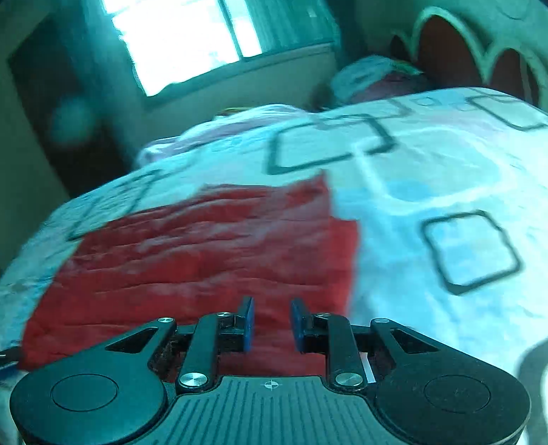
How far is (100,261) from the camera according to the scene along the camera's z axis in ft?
1.027

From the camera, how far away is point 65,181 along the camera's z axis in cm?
187.9

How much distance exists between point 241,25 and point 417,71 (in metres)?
1.205

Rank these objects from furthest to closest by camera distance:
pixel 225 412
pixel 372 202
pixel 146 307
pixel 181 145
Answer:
pixel 181 145 → pixel 372 202 → pixel 146 307 → pixel 225 412

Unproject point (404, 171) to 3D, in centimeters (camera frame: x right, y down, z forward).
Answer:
(18.6, -7.5, 34.1)

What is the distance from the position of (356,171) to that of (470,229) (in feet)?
0.621

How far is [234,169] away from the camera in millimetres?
499

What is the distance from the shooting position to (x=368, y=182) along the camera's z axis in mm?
342

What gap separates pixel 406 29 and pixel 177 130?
5.682ft

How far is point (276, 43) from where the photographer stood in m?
1.592

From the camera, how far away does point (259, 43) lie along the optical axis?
5.196 ft

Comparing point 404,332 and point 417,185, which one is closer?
point 404,332

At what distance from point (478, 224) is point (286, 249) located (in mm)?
214

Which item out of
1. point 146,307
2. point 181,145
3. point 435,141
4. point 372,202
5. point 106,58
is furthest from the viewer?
point 106,58

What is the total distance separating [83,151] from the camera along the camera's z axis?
1743 millimetres

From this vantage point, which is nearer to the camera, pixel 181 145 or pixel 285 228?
pixel 285 228

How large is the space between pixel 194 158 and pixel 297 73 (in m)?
1.400

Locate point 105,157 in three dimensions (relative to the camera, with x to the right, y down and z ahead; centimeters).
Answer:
(-136.7, -55.0, 180.3)

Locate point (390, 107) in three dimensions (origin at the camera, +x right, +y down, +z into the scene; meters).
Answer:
(0.281, -0.281, 0.557)

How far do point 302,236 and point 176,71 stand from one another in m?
1.984

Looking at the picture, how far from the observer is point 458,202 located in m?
0.263

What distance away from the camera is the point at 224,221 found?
0.303 m

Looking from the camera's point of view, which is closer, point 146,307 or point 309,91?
point 146,307
